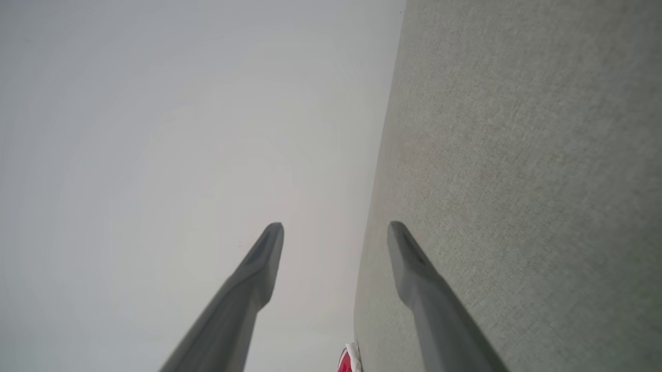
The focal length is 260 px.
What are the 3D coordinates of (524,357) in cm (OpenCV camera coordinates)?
(11.3, 10.1, 14.6)

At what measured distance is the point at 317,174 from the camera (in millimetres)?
589

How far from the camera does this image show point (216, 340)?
0.062 meters

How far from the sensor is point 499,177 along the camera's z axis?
6.22 inches

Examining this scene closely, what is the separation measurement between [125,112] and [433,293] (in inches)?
24.60

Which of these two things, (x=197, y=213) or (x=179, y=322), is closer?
(x=197, y=213)

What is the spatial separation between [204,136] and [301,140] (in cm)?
20.1

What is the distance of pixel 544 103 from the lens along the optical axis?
0.416 ft

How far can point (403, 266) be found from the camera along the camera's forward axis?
3.53 inches

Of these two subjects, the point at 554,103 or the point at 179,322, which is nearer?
the point at 554,103

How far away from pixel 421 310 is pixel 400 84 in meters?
0.298

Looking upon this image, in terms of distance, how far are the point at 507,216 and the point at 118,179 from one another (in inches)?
26.50

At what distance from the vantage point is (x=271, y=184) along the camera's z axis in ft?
1.911

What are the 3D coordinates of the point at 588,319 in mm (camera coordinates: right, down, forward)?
(118, 61, 113)

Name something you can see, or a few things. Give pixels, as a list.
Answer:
- garment [349, 361]

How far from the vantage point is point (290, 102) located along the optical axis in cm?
53.4

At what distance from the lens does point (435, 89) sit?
226 millimetres
